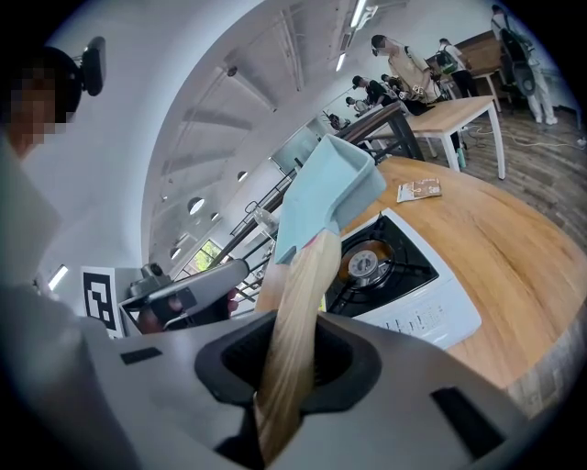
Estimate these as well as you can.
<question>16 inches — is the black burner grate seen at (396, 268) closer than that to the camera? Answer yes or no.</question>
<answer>Yes.</answer>
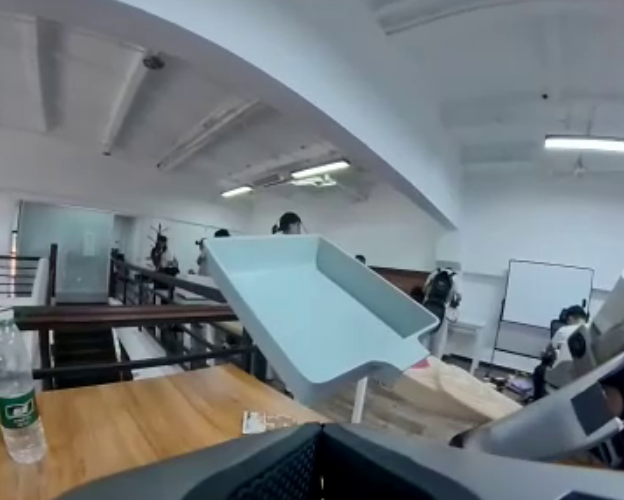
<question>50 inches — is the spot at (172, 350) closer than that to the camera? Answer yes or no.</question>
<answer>No.</answer>
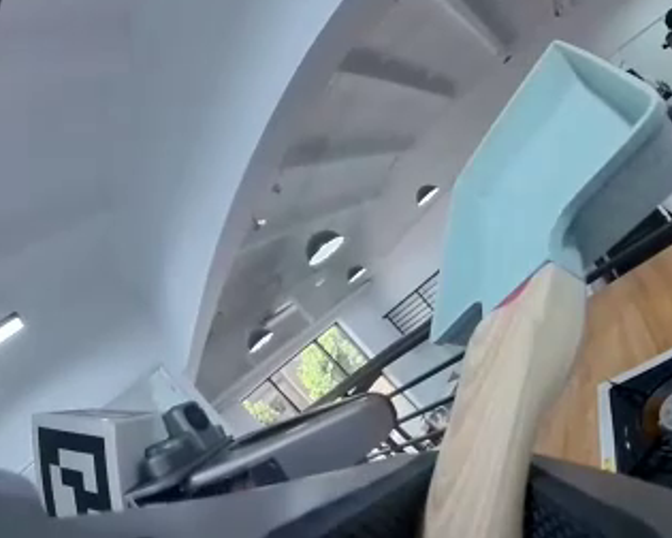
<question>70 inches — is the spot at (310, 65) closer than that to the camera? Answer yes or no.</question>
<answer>Yes.</answer>
